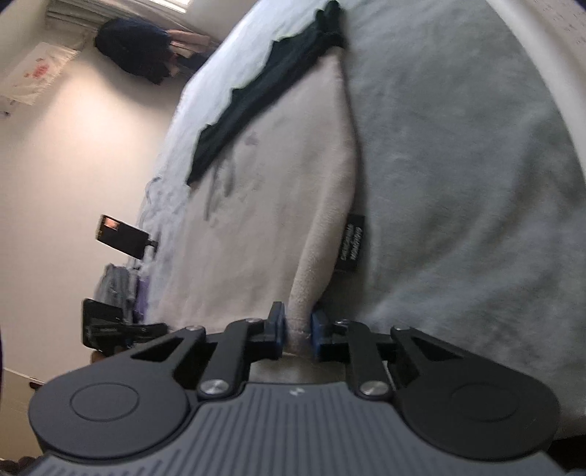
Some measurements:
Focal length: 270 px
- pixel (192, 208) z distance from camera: 0.463 m
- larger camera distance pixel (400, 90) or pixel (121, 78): Pixel (121, 78)
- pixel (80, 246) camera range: 1.481 m
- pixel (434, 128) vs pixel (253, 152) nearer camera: Pixel (434, 128)
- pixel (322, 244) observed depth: 0.155 m
